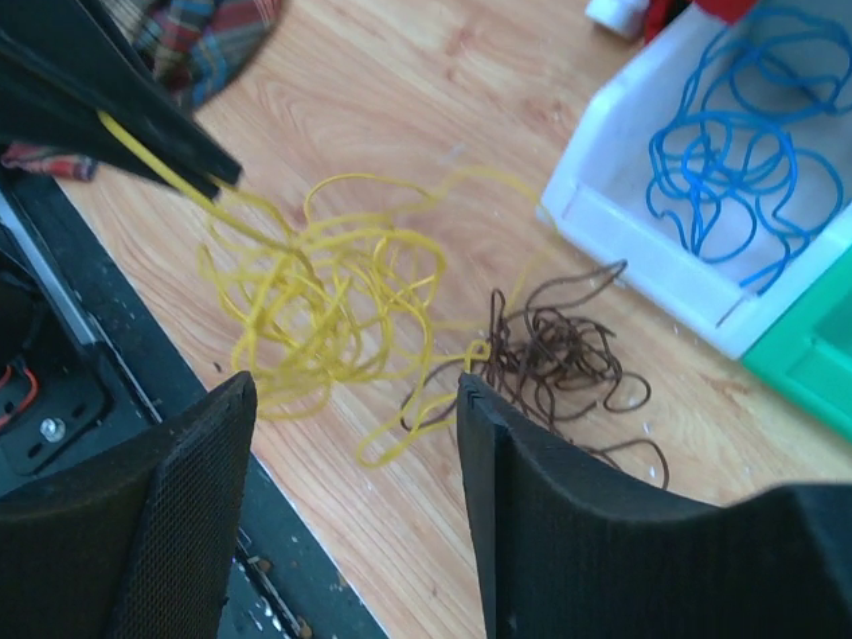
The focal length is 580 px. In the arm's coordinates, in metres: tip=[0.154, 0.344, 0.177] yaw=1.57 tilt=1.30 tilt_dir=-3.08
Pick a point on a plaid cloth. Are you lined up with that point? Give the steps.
Plaid cloth: pixel (194, 32)
Going straight down, the gripper lands at: (441, 480)
Offset right in the image ≈ -0.160 m
Offset up in the image ≈ 0.311 m
Image right, in the arm's axes = (cos(yaw), sin(yaw)) = (cos(1.57), sin(1.57)) = (0.001, 1.000)
Image up, in the arm's axes = (-sin(yaw), cos(yaw)) = (-1.000, 0.001)
Move = offset right × image right + offset up × image up = -0.160 × (0.001, 1.000) + 0.311 × (-1.000, 0.001) = (-0.311, -0.160) m
New position = tip + move = (0.154, 0.344) + (-0.311, -0.160) = (-0.157, 0.184) m
Length of the move = √((-0.311)² + (-0.160)²) = 0.350 m
Lined up (within 0.02 m)? 0.350 ≥ 0.02, so no
